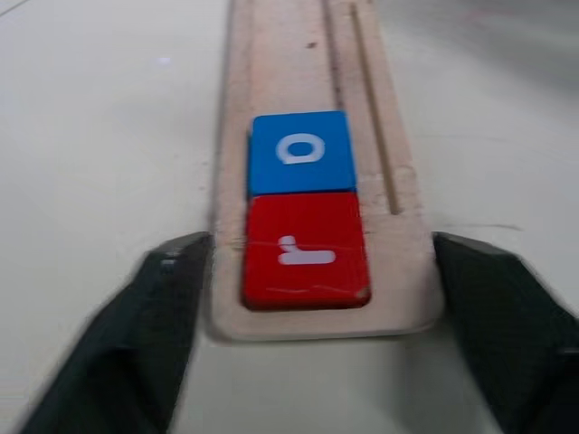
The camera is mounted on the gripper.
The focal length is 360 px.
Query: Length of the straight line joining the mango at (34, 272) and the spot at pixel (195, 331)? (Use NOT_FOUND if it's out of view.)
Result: NOT_FOUND
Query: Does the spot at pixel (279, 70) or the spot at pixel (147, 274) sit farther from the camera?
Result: The spot at pixel (279, 70).
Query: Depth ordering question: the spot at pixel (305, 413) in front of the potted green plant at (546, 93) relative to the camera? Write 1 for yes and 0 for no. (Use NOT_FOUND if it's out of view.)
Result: NOT_FOUND
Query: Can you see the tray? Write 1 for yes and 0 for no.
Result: 1
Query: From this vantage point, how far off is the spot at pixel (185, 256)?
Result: Around 0.084m.
